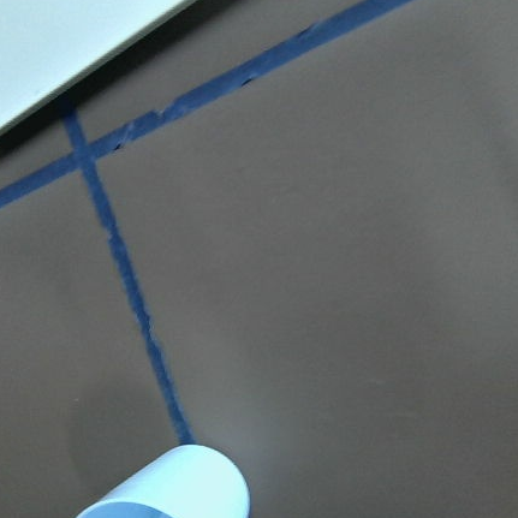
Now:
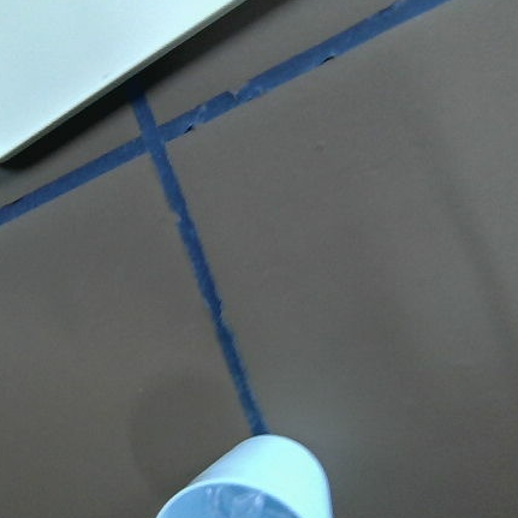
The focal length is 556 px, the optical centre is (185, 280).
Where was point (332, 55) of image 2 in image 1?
[253, 77]
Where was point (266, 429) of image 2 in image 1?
[192, 439]
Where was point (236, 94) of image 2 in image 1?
[161, 113]
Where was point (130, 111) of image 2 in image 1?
[62, 127]
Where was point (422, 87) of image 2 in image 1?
[338, 111]
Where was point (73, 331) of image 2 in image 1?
[13, 341]
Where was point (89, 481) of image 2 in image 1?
[31, 484]
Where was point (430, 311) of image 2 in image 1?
[345, 332]
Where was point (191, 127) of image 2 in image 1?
[120, 145]
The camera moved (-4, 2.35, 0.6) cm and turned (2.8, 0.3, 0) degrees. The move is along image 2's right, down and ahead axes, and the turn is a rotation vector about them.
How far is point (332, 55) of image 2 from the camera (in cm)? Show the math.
Match in image 1: (253, 77)
Lens distortion: small
Corrected for the turn = (253, 77) rotated by (-2.8, -0.3, 0) degrees = (249, 107)
Parallax in x = 249 − 332 = -83 px
Pixels from centre = 249 − 185 = 64 px
Depth = (focal length × move right − pixels from centre × move ahead) / parallax = (556 × (-4) − 64 × 0.6) / (-83) = (-2224 − 38.4) / (-83) = -2262.4 / (-83) = 27.3 cm
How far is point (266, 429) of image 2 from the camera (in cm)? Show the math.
Match in image 1: (192, 439)
Lens distortion: small
Corrected for the turn = (192, 439) rotated by (-2.8, -0.3, 0) degrees = (189, 469)
Parallax in x = 189 − 266 = -77 px
Pixels from centre = 189 − 185 = 4 px
Depth = (focal length × move right − pixels from centre × move ahead) / parallax = (556 × (-4) − 4 × 0.6) / (-77) = (-2224 − 2.4) / (-77) = -2226.4 / (-77) = 28.9 cm
